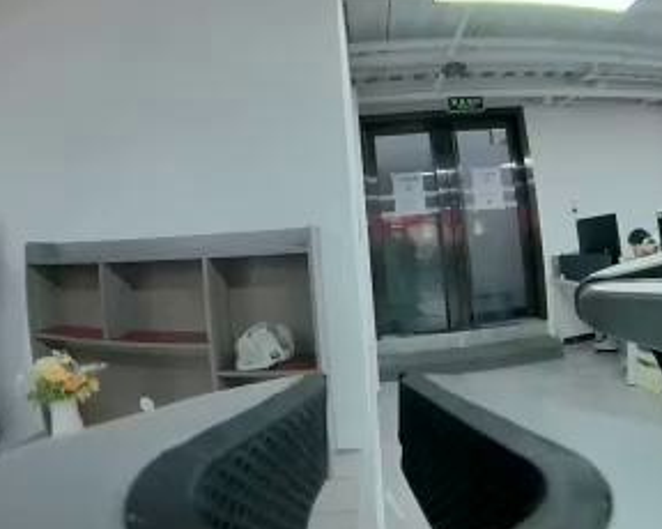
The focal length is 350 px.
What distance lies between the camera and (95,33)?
96.3 cm

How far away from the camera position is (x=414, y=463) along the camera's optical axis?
101 mm

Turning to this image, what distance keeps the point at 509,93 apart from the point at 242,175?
313.4cm

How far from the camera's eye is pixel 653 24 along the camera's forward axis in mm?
1698

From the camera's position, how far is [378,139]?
341.3 cm

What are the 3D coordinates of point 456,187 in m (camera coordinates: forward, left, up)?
(3.353, -1.286, 0.774)

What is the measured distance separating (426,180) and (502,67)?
1363 millimetres

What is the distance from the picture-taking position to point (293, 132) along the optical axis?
892mm

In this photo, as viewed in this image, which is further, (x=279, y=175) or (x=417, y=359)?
(x=417, y=359)

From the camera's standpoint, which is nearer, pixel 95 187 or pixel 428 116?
pixel 95 187

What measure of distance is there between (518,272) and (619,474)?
229.8 cm

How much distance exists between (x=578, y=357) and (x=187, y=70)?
370.4 cm

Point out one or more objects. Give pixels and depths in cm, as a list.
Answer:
- shelf (168,309): 95.5 cm
- tissue pack (267,348): 81.4 cm

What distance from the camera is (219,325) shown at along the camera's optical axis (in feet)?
2.787

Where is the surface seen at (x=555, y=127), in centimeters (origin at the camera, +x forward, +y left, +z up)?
(308.9, -240.7, 141.7)

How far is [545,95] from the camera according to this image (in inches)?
113.20

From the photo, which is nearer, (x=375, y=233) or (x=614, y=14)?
(x=614, y=14)

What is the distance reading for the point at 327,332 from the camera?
83.2cm
